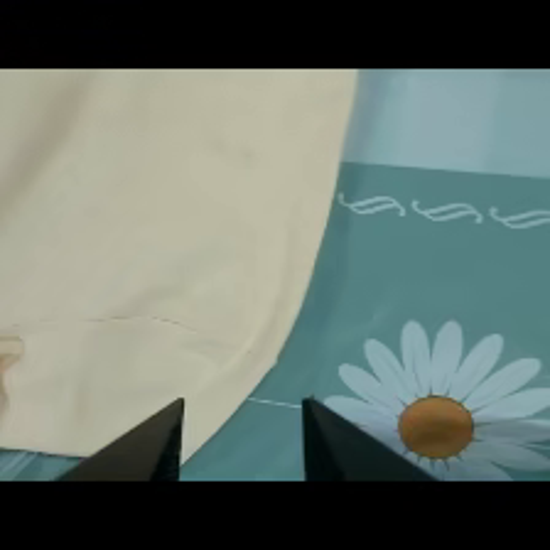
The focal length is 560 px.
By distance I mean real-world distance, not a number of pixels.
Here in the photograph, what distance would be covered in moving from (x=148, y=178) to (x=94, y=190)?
33mm

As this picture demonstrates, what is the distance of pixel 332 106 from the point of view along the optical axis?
0.27m

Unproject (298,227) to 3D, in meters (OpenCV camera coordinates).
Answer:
(0.032, -0.042, 0.298)

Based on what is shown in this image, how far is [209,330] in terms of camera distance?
328mm

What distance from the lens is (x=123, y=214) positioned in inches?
12.43

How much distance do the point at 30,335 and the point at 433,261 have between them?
0.24 meters

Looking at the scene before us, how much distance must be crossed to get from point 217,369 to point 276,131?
0.454ft

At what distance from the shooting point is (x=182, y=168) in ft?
0.98

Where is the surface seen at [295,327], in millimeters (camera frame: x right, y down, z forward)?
(32, 13, 318)

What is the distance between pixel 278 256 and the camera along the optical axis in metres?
0.31

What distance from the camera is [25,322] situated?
351mm

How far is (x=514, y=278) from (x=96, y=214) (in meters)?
0.23

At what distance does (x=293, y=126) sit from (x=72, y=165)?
124 mm

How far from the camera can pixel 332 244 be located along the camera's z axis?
297 mm

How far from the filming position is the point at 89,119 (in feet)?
0.99

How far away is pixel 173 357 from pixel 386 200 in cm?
15.1

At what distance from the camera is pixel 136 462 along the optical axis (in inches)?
5.53

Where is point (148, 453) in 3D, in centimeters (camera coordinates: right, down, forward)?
(-2.4, 3.9, 14.7)
